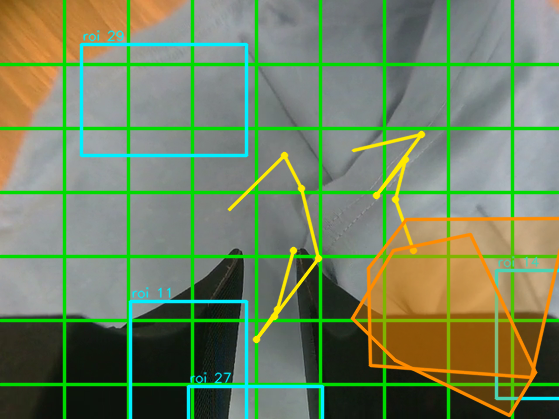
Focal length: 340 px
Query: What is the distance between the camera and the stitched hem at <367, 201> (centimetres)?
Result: 17.1 centimetres
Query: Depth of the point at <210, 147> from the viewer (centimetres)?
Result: 18.7 centimetres
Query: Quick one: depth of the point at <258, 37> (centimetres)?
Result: 18.5 centimetres
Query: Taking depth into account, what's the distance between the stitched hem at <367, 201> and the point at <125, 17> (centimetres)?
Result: 17.3 centimetres
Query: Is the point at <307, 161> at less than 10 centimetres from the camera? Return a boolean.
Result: false
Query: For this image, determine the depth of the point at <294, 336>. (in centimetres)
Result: 17.8 centimetres
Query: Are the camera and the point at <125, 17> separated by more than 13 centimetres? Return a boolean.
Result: true
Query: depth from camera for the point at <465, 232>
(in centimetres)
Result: 16.8 centimetres
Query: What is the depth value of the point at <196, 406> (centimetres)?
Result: 7.2 centimetres
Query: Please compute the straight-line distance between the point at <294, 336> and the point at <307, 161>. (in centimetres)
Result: 9.1 centimetres
